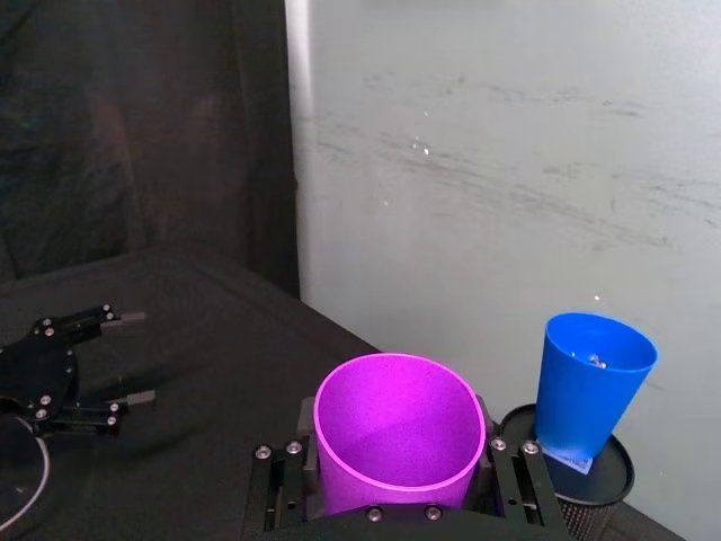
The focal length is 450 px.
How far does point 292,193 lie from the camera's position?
1.00 meters

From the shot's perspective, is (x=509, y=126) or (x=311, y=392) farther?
(x=509, y=126)

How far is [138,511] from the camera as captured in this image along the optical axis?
341mm

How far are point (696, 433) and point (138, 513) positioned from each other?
24.79 inches

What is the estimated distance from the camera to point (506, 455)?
140 millimetres

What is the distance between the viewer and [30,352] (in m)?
0.32

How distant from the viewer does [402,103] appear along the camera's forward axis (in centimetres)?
74.7

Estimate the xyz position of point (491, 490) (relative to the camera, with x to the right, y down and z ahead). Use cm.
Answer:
(4.2, 7.0, 14.0)

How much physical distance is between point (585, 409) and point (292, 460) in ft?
0.65

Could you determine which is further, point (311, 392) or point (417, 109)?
point (417, 109)

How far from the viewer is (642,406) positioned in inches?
23.24

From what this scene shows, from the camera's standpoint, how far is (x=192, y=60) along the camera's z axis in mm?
735

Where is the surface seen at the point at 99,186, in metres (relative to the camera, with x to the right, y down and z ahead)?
(-0.417, -0.136, 0.706)

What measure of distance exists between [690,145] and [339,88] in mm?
586

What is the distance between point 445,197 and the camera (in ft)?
2.41

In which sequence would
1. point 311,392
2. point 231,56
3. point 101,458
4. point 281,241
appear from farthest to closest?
point 281,241
point 231,56
point 311,392
point 101,458

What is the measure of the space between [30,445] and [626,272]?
66.8 centimetres

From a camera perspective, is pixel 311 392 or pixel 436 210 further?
pixel 436 210

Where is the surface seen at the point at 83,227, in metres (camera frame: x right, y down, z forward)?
(-0.446, -0.072, 0.711)

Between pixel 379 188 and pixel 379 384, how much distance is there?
709 millimetres

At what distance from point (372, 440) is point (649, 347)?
0.649 feet

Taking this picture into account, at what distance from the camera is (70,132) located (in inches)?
25.63

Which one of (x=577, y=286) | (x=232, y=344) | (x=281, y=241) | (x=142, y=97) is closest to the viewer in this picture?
(x=232, y=344)
